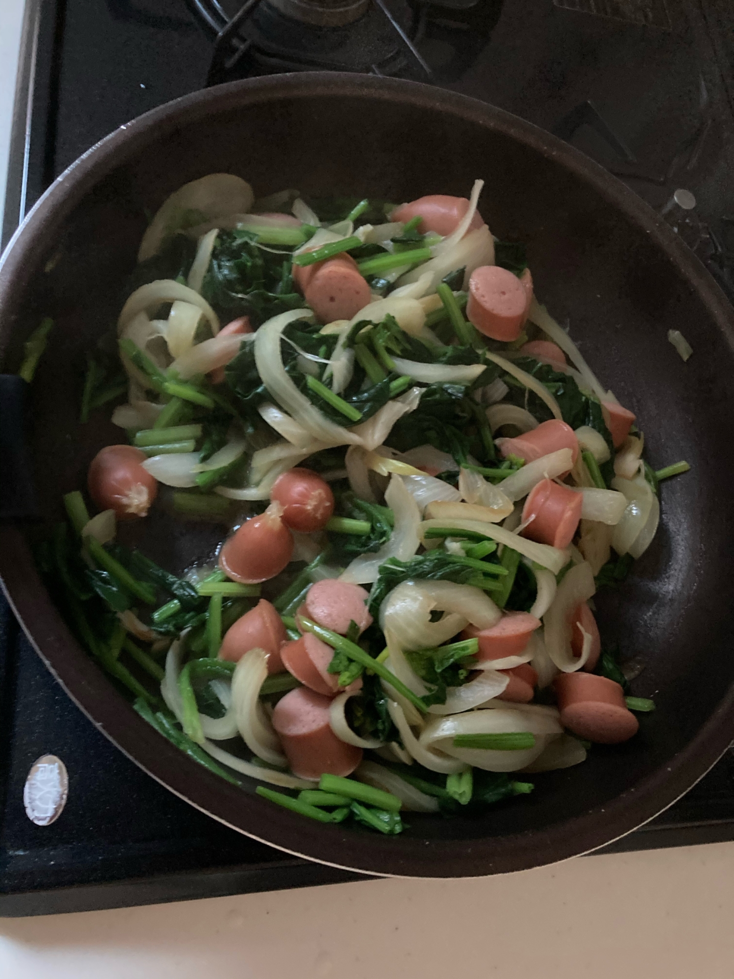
I'd like the distance from the camera to the translucent onion strip @ <254, 708>. [cm] Approx. 31.5cm
Straight-line distance, the translucent onion strip @ <254, 708> to the sliced onion @ <504, 538>? [cm] Approx. 10.2cm
Please report the distance between the lens and the pink sausage round @ <436, 213>. [cm] Approx. 39.0cm
How far away does the green stem @ <362, 660> sit from the point where this was shot? [cm] Approx. 31.7cm
In terms of depth, which comes first from the camera: the surface at <531, 732> or the surface at <592, 273>? The surface at <531, 732>
